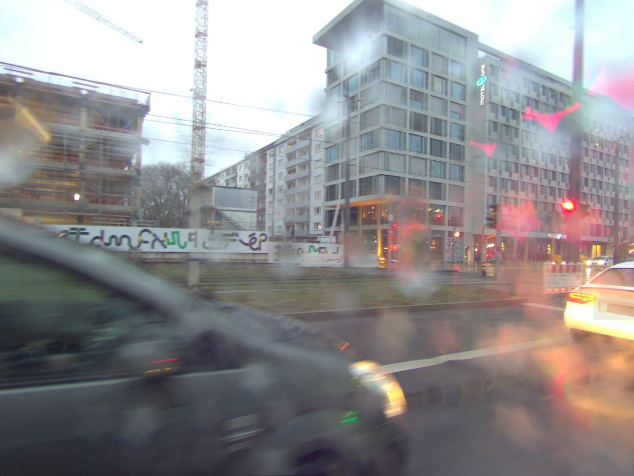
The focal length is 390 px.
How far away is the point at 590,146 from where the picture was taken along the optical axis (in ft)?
268

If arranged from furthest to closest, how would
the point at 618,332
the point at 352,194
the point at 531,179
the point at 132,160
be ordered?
the point at 531,179 → the point at 352,194 → the point at 132,160 → the point at 618,332

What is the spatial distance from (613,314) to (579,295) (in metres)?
0.43

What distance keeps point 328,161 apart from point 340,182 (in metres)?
4.73

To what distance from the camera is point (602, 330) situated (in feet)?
17.4

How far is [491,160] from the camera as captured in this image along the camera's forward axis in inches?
2556

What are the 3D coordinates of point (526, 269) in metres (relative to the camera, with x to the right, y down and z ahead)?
(7.06, 1.02, 13.62)

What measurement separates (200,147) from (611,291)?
8404mm

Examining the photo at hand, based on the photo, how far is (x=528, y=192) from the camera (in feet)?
228

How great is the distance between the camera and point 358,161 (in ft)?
189

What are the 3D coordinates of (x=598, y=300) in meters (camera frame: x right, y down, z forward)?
(3.74, 0.79, 5.42)

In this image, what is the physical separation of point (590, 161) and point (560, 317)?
92.4 meters

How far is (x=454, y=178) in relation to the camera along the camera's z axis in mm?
61605

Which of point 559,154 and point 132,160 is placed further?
point 559,154

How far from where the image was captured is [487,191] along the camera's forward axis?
6313 cm

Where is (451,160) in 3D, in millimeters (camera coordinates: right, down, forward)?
(20694, -11545, 61781)

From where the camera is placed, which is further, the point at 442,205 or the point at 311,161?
the point at 311,161

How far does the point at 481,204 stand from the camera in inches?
2458

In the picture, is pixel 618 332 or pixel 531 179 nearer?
pixel 618 332

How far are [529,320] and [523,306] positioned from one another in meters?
0.20

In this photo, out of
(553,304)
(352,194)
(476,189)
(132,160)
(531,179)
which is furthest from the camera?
(531,179)

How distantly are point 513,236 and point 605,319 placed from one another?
65880 mm

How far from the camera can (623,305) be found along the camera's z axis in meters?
5.23
